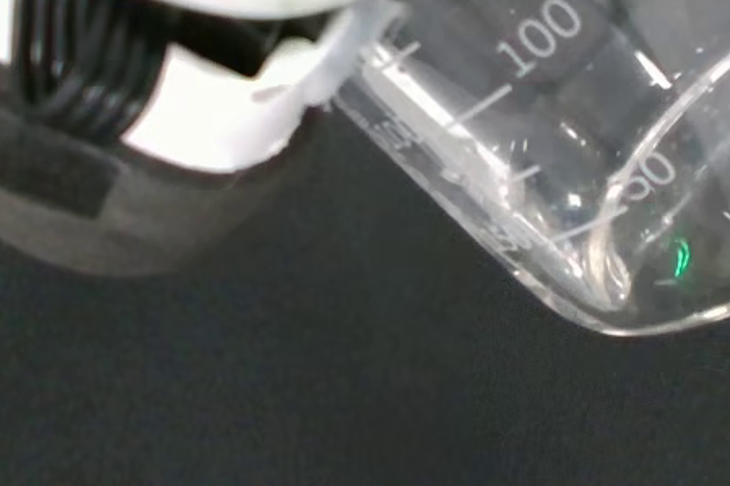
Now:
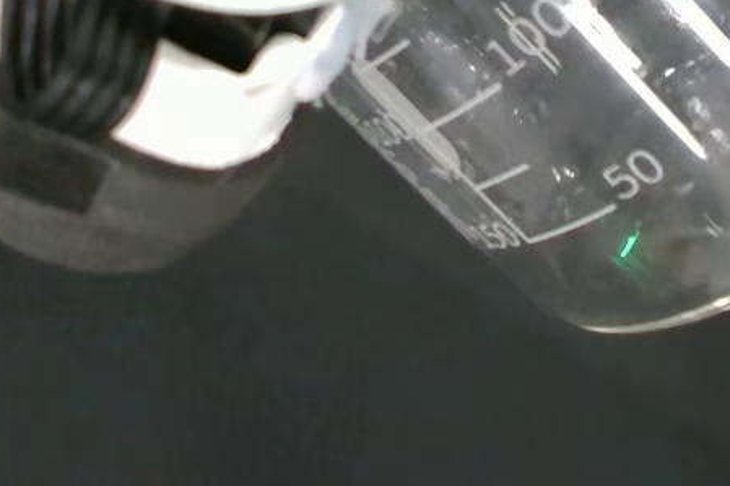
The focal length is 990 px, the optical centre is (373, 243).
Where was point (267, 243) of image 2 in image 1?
[365, 253]
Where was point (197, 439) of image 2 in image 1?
[313, 469]
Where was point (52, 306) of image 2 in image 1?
[149, 342]
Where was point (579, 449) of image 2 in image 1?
out of view
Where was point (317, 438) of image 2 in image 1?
[444, 458]
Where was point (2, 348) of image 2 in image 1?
[103, 390]
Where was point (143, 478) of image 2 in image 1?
out of view
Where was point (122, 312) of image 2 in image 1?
[221, 342]
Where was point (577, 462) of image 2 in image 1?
out of view
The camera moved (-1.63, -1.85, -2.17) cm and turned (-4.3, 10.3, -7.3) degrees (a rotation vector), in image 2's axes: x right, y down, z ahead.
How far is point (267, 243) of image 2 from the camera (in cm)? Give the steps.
Match in image 1: (365, 253)
Lens distortion: small
Without the rotation = (365, 253) rotated by (4.3, -10.3, 7.3) degrees = (189, 165)
Shift in x = 189 − 267 = -78 px
Pixels from centre = 189 − 373 = -184 px
Depth = (focal length × move right − pixels from centre × move ahead) / shift = (990 × (-1.63) − (-184) × (-2.17)) / (-78) = (-1613.7 − 399.28) / (-78) = -2012.98 / (-78) = 25.8 cm
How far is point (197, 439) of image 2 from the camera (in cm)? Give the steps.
Match in image 1: (313, 469)
Lens distortion: small
Without the rotation = (313, 469) rotated by (4.3, -10.3, 7.3) degrees = (109, 377)
Shift in x = 109 − 197 = -88 px
Pixels from centre = 109 − 373 = -264 px
Depth = (focal length × move right − pixels from centre × move ahead) / shift = (990 × (-1.63) − (-264) × (-2.17)) / (-88) = (-1613.7 − 572.88) / (-88) = -2186.58 / (-88) = 24.8 cm
